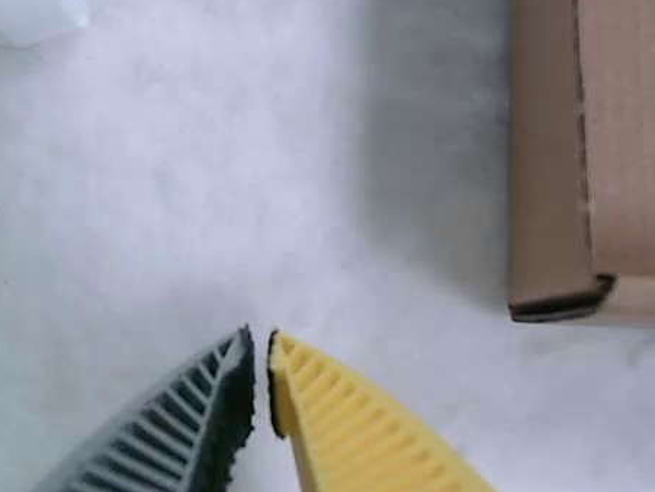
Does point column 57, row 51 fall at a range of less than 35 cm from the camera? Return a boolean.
true
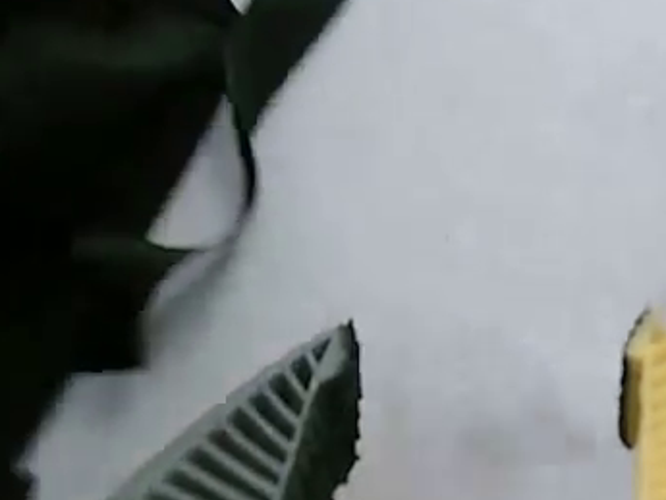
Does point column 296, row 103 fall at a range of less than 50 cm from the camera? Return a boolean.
true
